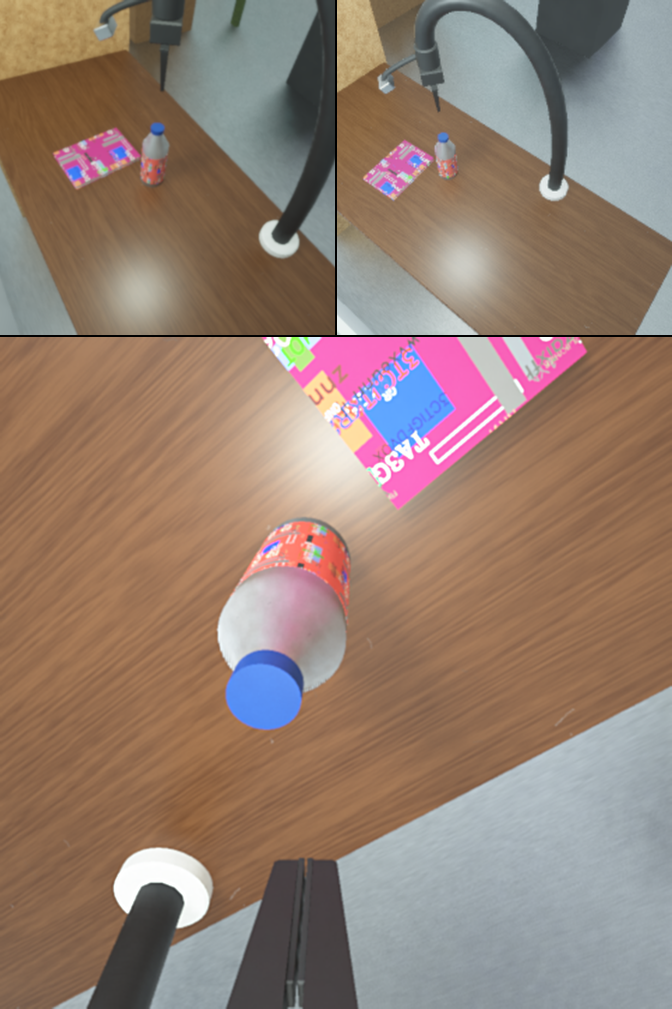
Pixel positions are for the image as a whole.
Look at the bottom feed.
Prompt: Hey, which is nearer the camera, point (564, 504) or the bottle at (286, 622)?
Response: The bottle at (286, 622)

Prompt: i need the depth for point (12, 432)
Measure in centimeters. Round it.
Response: Roughly 35 centimetres

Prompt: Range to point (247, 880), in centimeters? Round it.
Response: Roughly 53 centimetres

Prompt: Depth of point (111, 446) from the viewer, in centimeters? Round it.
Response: Roughly 35 centimetres

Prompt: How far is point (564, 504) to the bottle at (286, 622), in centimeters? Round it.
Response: Roughly 23 centimetres

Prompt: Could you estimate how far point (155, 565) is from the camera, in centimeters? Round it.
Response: Roughly 39 centimetres

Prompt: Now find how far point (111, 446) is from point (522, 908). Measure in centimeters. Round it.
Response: Roughly 171 centimetres

